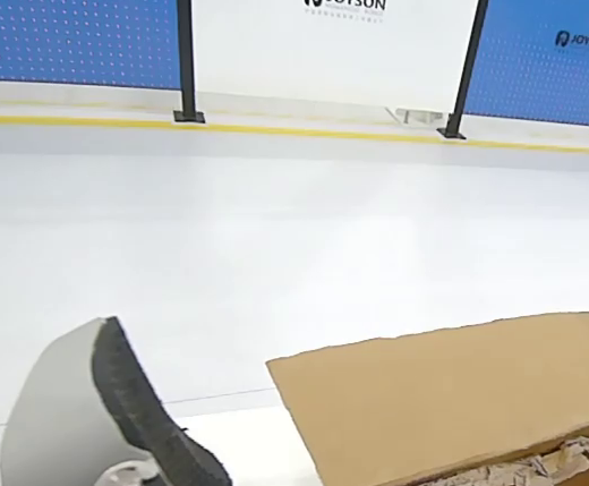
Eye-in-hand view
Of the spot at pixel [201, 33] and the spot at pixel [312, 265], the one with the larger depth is the spot at pixel [201, 33].
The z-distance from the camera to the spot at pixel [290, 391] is 1.0 ft.
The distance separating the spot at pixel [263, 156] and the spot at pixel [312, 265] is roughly 2.9 ft.
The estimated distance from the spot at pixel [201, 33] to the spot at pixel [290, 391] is 8.7 ft.
